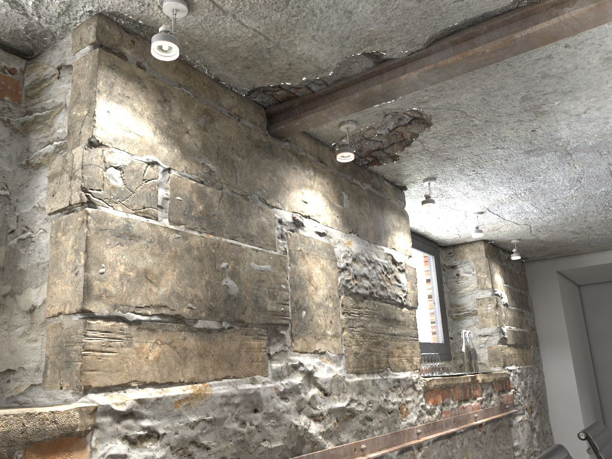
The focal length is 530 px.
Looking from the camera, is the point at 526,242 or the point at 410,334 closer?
the point at 410,334

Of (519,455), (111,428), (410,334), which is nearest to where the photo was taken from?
(111,428)

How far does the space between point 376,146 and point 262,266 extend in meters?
1.00

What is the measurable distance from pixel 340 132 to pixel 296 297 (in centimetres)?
79

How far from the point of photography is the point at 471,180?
3.05m

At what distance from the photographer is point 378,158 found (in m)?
2.69

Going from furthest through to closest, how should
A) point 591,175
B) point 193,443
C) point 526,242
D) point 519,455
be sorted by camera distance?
point 526,242
point 519,455
point 591,175
point 193,443

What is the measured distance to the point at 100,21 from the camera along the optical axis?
4.95 feet

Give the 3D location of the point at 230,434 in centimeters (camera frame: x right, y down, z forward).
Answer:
(-23, 62, 160)

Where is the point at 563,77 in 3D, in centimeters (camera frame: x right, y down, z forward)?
(97, -57, 200)

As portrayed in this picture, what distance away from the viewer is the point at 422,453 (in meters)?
2.66

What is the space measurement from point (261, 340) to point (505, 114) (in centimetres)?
141

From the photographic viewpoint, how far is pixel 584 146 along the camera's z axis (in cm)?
265

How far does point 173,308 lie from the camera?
4.97 feet

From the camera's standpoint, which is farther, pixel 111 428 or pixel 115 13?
pixel 115 13

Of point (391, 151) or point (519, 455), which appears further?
point (519, 455)

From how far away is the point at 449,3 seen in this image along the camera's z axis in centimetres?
156

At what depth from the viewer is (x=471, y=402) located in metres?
3.38

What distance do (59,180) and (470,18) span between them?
4.26 ft

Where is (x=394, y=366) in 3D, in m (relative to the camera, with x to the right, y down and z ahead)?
(0.44, 0.67, 2.60)

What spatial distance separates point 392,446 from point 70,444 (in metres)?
1.57

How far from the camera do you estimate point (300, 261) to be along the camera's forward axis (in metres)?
2.11

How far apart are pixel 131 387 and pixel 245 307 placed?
19.5 inches
